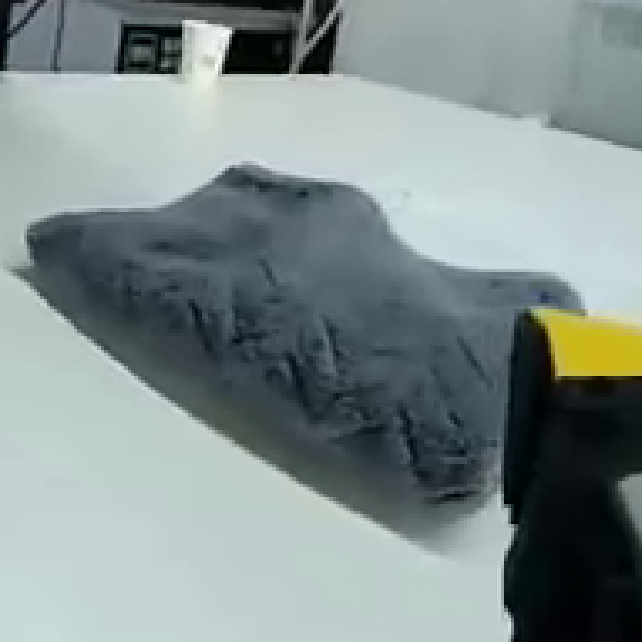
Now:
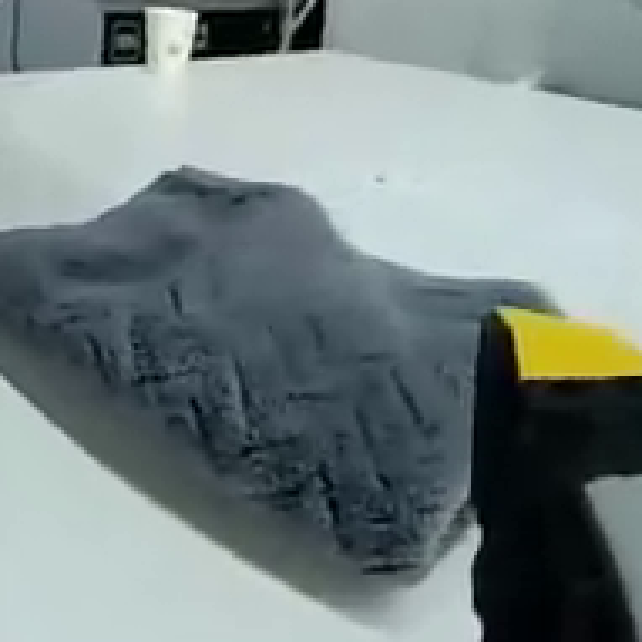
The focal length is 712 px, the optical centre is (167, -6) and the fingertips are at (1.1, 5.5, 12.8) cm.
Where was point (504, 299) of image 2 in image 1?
[542, 296]
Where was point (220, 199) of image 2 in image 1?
[283, 193]
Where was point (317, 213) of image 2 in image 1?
[373, 210]
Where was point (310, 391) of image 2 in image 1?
[392, 348]
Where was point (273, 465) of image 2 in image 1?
[360, 407]
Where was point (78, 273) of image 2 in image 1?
[165, 251]
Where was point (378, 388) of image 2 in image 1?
[446, 350]
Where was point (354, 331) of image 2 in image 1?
[420, 308]
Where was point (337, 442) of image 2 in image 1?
[416, 388]
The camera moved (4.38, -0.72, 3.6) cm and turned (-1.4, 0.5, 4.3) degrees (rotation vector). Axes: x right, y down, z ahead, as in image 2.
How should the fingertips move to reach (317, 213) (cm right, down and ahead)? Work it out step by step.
In image 1: (373, 210)
Lens distortion: too large to triangulate
Depth by eye ≈ 31.9 cm
Right of the camera ≈ 7.1 cm
Down from the camera ≈ 10.3 cm
Offset = (right, down, depth) - fingertips = (7.1, 10.3, 31.9) - (1.1, 5.5, 12.8) = (6.0, 4.8, 19.1) cm
Between the fingers? no
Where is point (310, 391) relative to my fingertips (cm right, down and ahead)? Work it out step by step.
In image 1: (392, 348)
Lens distortion: too large to triangulate
Depth by eye ≈ 19.5 cm
Right of the camera ≈ 4.5 cm
Down from the camera ≈ 12.4 cm
Offset = (right, down, depth) - fingertips = (4.5, 12.4, 19.5) - (1.1, 5.5, 12.8) = (3.4, 6.9, 6.7) cm
Between the fingers? no
